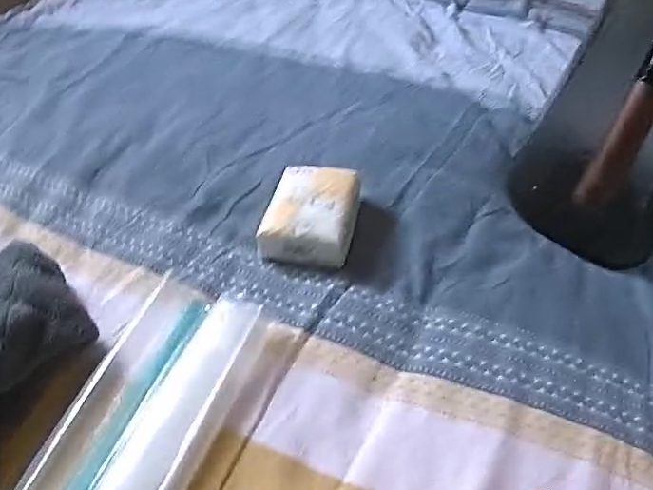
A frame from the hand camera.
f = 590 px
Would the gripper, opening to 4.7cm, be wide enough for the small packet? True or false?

False

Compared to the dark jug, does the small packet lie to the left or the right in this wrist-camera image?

left

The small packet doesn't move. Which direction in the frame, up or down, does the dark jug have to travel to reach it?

down

